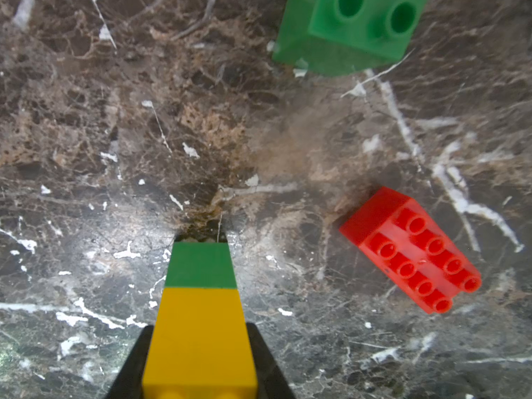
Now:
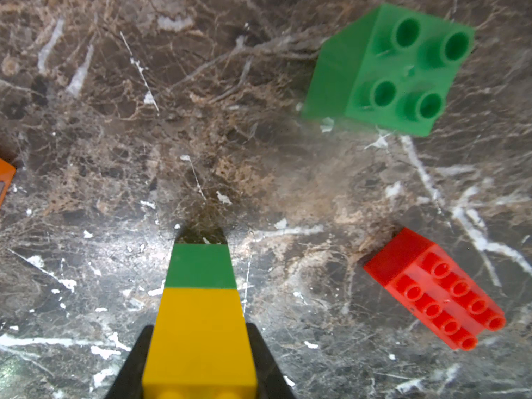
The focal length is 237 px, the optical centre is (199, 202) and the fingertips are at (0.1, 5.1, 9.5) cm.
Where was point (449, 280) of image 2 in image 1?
[424, 238]
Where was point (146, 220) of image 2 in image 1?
[108, 174]
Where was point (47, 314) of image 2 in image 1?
[7, 277]
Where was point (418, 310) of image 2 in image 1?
[392, 270]
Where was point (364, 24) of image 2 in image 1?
out of view
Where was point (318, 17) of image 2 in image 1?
out of view
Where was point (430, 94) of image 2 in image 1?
[402, 3]
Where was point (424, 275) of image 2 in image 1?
[399, 233]
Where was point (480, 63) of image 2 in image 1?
out of view
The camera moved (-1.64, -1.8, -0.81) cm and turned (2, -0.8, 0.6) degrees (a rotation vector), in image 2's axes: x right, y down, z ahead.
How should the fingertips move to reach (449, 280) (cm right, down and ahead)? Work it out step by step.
Match in image 1: (424, 238)
Lens distortion: small
Without the rotation = (424, 238) rotated by (-2, 0.8, -0.6) degrees = (432, 245)
Disparity in y = 245 - 280 = -35 px
Pixels from centre = 245 - 202 = 43 px
Depth = (focal length * move down - pixels from centre * move ahead) / disparity = (237 * (-1.8) - 43 * (-0.81)) / (-35) = (-426.6 - (-34.83)) / (-35) = -391.77 / (-35) = 11.2 cm
Right of the camera: about 11.8 cm
Down from the camera: about 3.5 cm
Offset = (right, down, depth) - fingertips = (11.8, 3.5, 11.2) - (0.1, 5.1, 9.5) = (11.7, -1.6, 1.7) cm
If I closed now, would that point be between the fingertips? no
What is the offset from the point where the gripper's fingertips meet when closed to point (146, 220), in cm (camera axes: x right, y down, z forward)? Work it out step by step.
Match in image 1: (108, 174)
Lens distortion: small, but non-square pixels can throw off triangulation
Estimated depth: about 13.3 cm
Right of the camera = (x - centre x) * depth / focal length = (146 - 199) * 13.3 / 237 = -3.0 cm
Down from the camera = (y - centre y) * depth / focal length = (220 - 202) * 13.3 / 237 = 1.0 cm
Offset = (right, down, depth) - fingertips = (-3.0, 1.0, 13.3) - (0.1, 5.1, 9.5) = (-3.1, -4.1, 3.8) cm
If I closed now, would that point be between the fingertips? no
